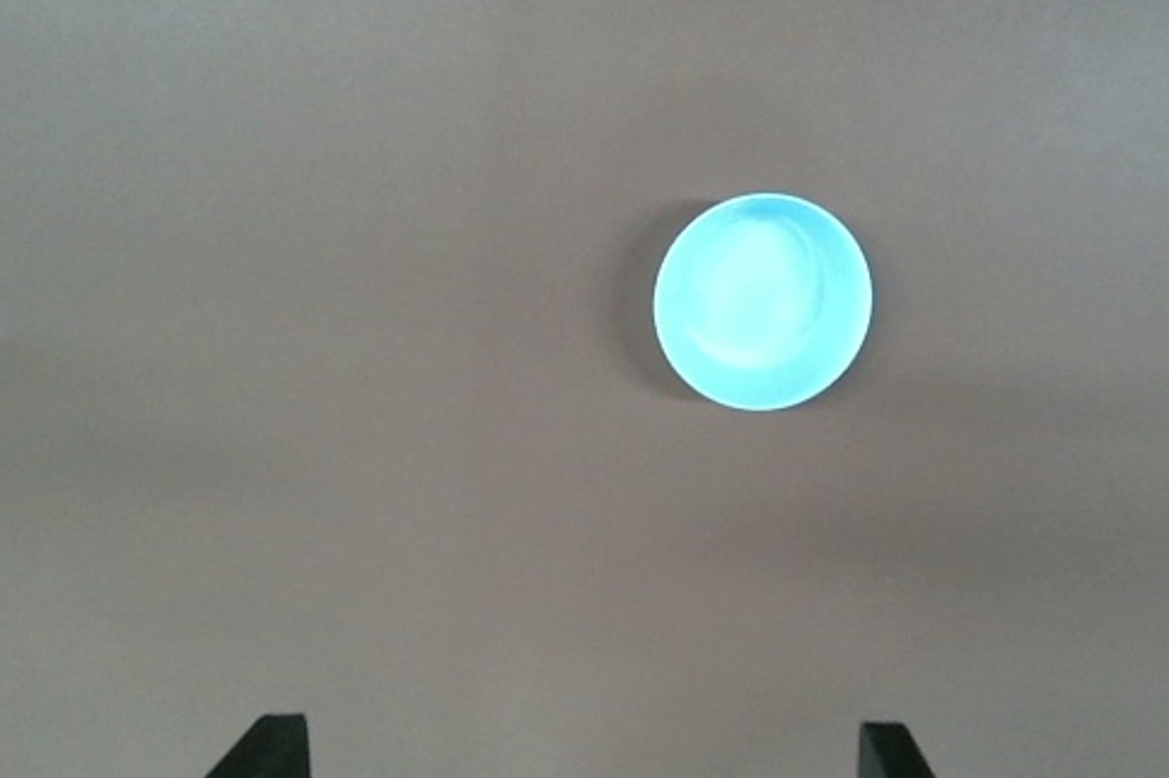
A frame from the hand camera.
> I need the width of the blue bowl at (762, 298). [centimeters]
12.2cm
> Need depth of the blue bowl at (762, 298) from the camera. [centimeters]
55.2cm
